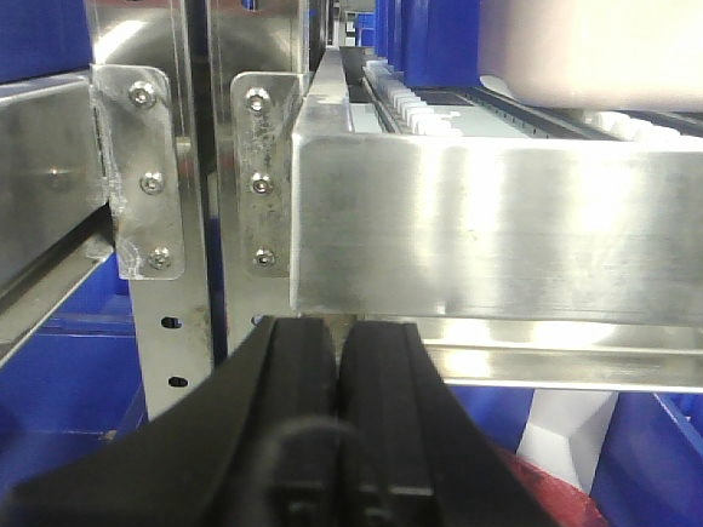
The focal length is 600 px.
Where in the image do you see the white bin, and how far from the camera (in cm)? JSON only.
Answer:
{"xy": [594, 41], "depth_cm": 44.9}

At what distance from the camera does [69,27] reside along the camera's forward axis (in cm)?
30.2

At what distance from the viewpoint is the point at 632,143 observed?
204 millimetres

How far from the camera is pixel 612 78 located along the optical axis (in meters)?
0.458

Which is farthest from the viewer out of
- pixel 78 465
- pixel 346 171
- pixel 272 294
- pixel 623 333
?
pixel 272 294

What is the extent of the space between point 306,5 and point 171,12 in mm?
65

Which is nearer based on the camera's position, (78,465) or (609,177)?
(78,465)

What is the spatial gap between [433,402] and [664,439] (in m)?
0.809

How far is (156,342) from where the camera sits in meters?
0.368

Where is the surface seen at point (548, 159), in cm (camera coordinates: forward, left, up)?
(20.9, -6.8, 3.6)

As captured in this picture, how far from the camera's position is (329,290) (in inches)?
8.82

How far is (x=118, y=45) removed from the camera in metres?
0.288

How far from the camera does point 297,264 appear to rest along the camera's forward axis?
212 millimetres

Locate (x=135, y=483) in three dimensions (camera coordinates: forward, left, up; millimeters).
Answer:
(61, 22, -22)

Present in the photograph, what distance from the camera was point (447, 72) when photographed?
0.697m

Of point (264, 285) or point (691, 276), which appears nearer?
point (691, 276)

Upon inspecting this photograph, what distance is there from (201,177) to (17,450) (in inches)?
28.84

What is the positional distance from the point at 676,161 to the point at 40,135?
257 millimetres
